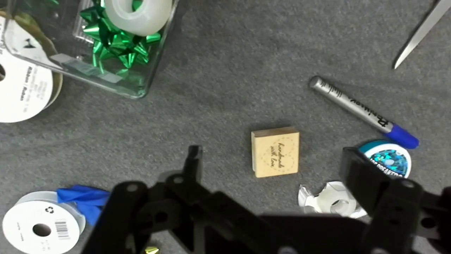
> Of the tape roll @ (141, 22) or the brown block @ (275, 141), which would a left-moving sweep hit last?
the tape roll
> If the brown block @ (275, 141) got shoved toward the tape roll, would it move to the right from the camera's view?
no
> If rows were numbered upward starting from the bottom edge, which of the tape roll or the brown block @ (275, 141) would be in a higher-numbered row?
the tape roll
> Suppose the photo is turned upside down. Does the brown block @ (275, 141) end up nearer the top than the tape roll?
yes
